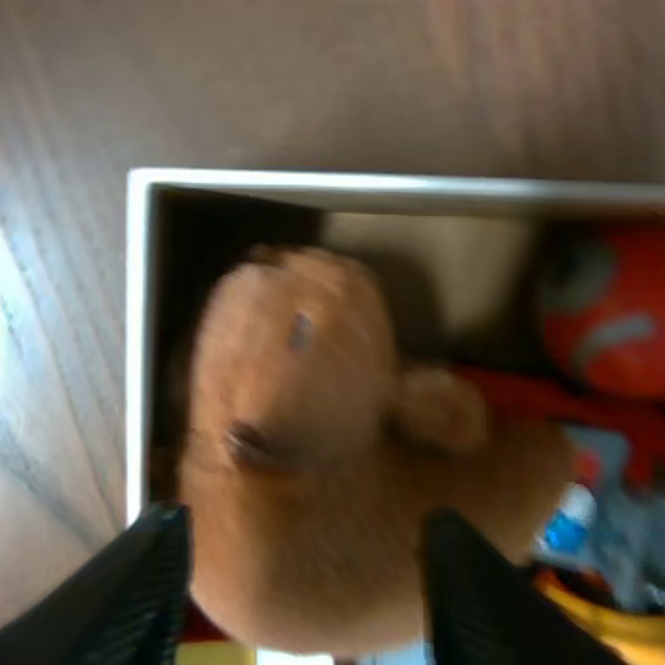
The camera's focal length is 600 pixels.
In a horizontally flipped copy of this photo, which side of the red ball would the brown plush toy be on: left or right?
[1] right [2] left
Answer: 1
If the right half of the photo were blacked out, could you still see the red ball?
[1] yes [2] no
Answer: 2
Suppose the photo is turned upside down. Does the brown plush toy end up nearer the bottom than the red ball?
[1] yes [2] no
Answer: 2
